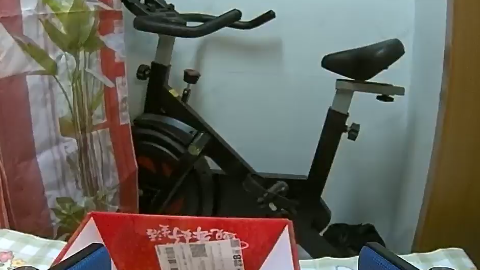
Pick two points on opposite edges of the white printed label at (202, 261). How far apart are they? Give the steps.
Physical size ≈ 13.0 cm
Endpoints: (159, 264), (242, 259)
Apparent size = √((242 - 159)² + (264 - 259)²) = 83 px
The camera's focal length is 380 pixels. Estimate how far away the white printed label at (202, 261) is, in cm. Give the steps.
Depth = focal length · physical size / apparent size = 380 · 13.0 / 83 = 59.5 cm
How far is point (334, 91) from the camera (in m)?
1.348
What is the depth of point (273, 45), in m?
1.355
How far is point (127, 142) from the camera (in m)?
1.172
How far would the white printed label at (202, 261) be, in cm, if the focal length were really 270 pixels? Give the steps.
Depth = focal length · physical size / apparent size = 270 · 13.0 / 83 = 42.3 cm
